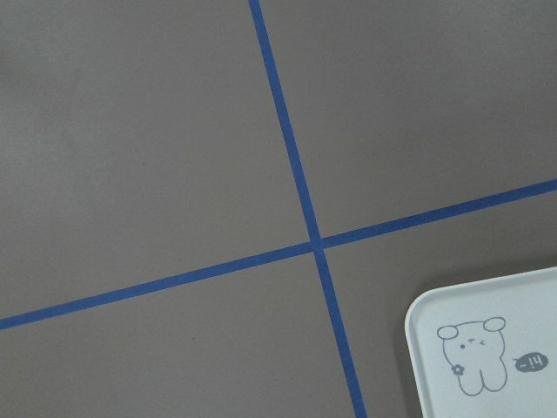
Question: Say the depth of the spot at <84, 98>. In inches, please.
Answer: That's 16.1 inches.

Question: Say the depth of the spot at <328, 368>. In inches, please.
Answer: That's 14.5 inches.

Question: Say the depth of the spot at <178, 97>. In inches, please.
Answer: That's 15.8 inches.

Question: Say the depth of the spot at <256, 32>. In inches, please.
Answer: That's 15.8 inches.

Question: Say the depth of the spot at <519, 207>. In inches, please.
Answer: That's 14.4 inches.

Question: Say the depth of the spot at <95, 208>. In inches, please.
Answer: That's 15.7 inches.

